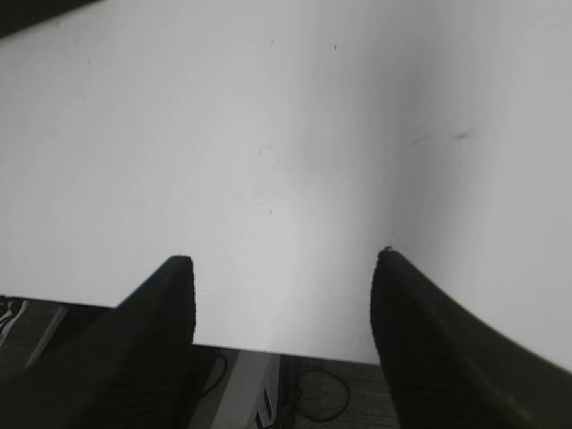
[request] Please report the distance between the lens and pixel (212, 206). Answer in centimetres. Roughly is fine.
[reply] Pixel (212, 206) sits about 33 cm away.
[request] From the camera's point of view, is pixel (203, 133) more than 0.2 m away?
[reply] Yes
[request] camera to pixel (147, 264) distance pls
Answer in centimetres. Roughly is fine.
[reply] 35 cm from the camera.
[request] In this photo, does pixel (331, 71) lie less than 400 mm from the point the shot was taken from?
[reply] Yes
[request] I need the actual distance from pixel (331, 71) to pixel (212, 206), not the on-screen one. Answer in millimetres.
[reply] That's roughly 131 mm.
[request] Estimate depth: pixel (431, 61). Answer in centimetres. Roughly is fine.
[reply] 29 cm or so.
